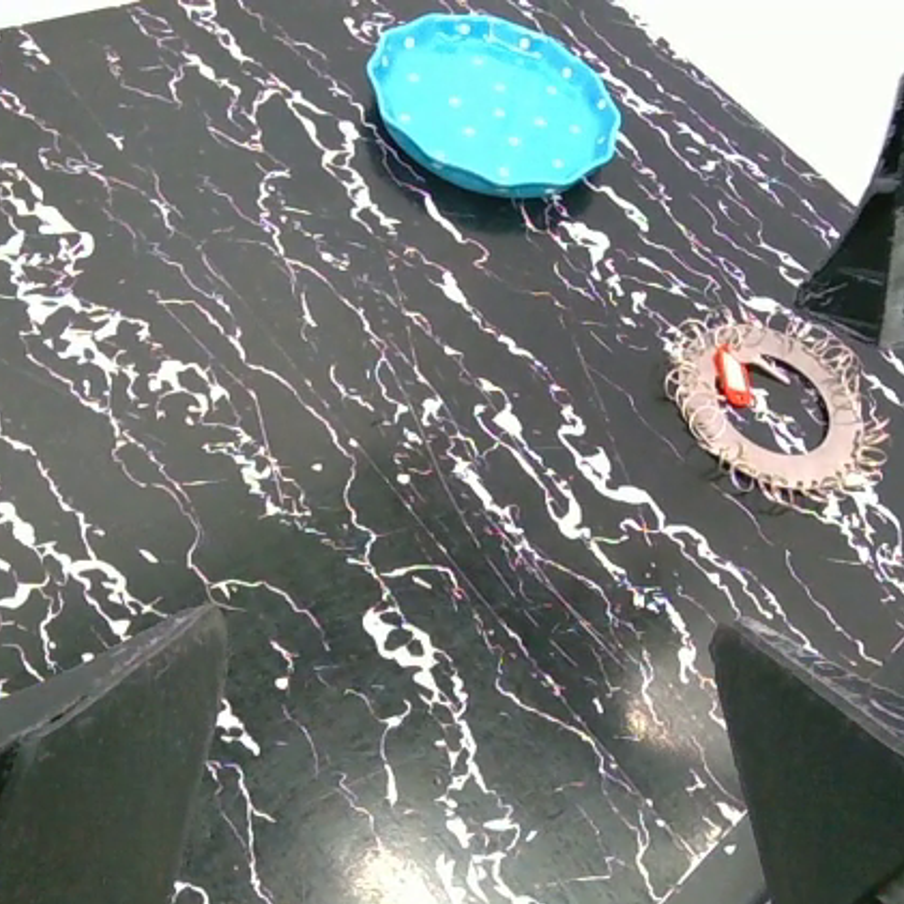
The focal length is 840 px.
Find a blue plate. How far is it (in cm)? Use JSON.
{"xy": [486, 97], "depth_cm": 65.1}
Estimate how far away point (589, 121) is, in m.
0.66
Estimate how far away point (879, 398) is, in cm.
60.7
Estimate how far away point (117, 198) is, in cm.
52.8
